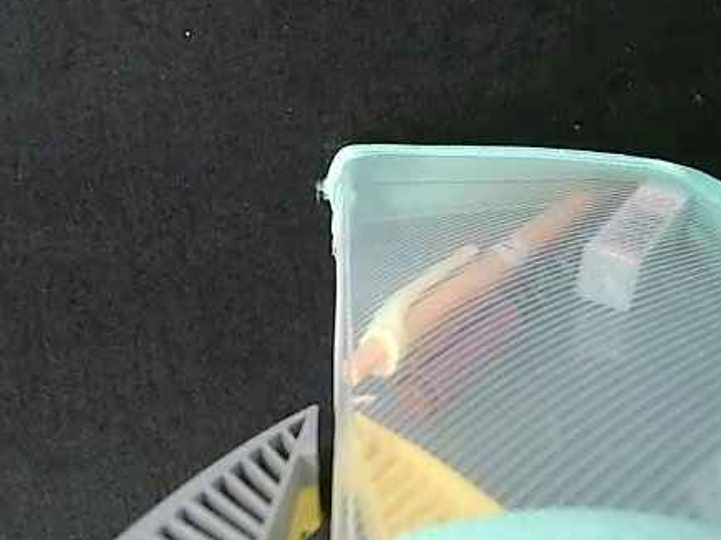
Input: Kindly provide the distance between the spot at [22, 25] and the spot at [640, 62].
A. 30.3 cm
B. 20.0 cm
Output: B.
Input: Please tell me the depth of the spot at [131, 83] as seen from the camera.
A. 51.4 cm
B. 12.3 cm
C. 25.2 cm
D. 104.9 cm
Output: C.
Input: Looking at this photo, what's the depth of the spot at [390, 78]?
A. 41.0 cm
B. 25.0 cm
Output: B.
